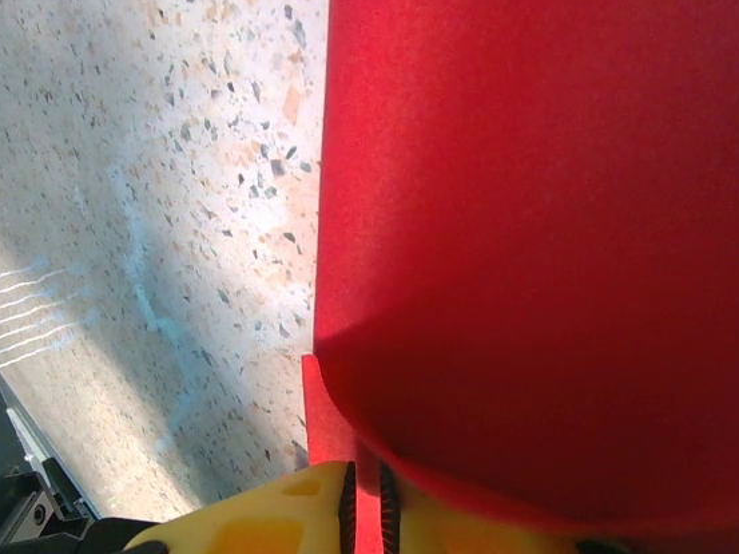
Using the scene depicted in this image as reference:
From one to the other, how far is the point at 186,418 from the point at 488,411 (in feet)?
0.40

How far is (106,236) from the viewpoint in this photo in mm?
157

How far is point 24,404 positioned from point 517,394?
58.0 centimetres

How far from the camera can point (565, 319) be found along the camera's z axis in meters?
0.06

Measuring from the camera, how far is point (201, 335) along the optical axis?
0.13 metres

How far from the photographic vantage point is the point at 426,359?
7.4 cm

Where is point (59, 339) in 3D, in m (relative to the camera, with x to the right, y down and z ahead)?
(-0.160, 0.032, 0.265)

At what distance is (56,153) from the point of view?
0.537ft

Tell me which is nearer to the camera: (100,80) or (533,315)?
(533,315)

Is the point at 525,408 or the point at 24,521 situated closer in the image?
the point at 525,408

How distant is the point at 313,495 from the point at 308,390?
0.092 feet

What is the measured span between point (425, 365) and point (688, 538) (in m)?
0.04

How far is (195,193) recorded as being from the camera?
0.356 feet

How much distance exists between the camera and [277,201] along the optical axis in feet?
0.29

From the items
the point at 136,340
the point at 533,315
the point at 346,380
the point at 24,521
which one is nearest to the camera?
the point at 533,315

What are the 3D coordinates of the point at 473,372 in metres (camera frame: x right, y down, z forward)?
(0.014, 0.013, 0.069)

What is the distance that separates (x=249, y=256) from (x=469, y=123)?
0.190 feet

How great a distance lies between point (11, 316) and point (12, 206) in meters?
0.17

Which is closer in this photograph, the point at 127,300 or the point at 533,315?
the point at 533,315

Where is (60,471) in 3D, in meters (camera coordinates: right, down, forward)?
(-0.285, 0.180, 0.470)

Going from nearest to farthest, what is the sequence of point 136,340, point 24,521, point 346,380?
point 346,380
point 24,521
point 136,340

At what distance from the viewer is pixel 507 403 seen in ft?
0.22

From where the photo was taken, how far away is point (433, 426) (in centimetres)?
7.8
